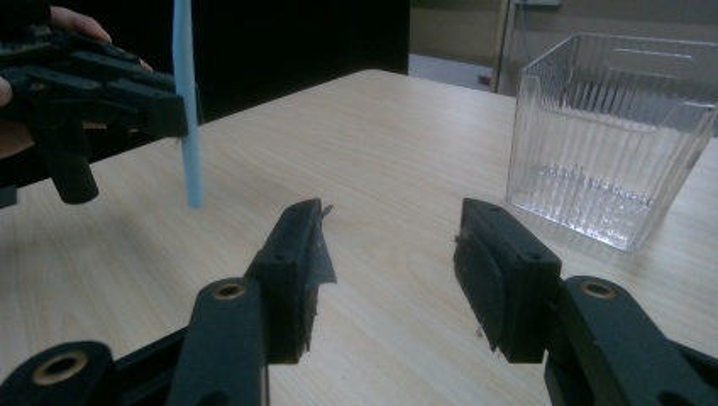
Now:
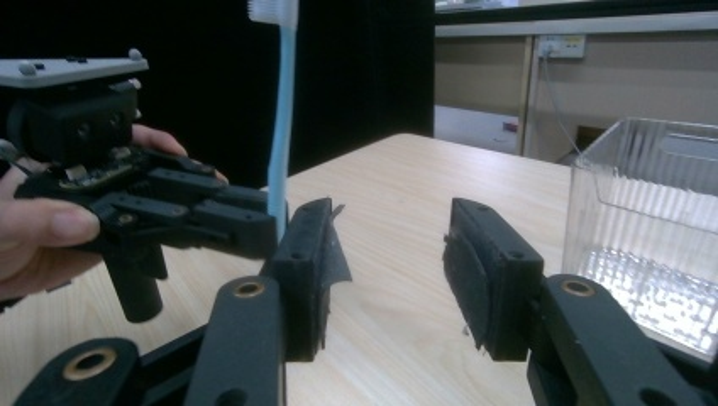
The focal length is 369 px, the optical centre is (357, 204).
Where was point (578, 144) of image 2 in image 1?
hidden
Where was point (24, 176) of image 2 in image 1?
out of view
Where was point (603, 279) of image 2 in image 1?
[543, 189]
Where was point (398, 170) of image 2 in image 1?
[363, 102]
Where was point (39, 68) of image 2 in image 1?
out of view
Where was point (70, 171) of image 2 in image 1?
out of view
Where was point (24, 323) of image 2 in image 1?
out of view
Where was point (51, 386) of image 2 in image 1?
on the gripper
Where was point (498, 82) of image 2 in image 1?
[474, 29]
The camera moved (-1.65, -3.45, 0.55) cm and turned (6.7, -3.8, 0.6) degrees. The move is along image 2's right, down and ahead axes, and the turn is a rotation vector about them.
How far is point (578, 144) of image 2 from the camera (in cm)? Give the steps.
In image 1: hidden, so can't triangulate
Estimated depth ≈ 197.1 cm
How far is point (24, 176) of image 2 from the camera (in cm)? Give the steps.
In image 1: out of view, so can't triangulate
Estimated depth ≈ 18.7 cm
